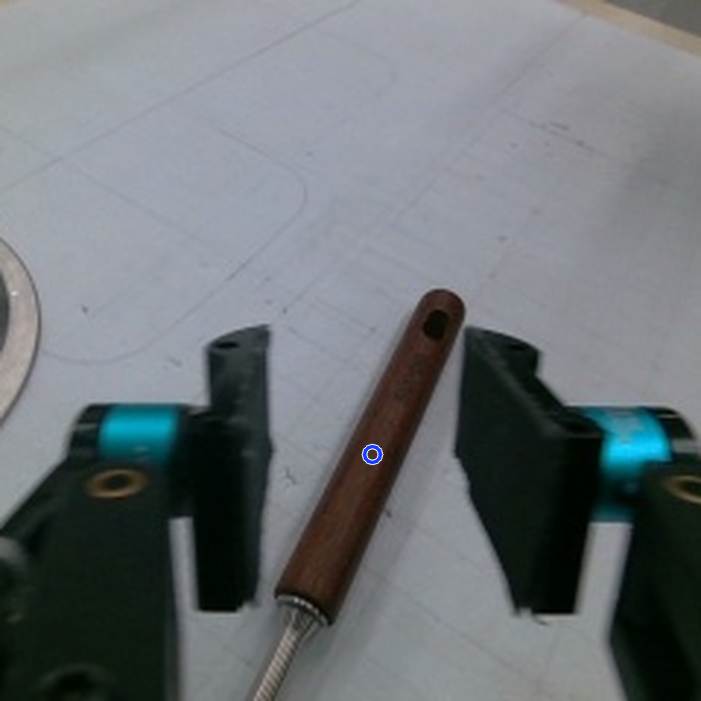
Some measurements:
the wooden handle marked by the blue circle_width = 0.016 metres
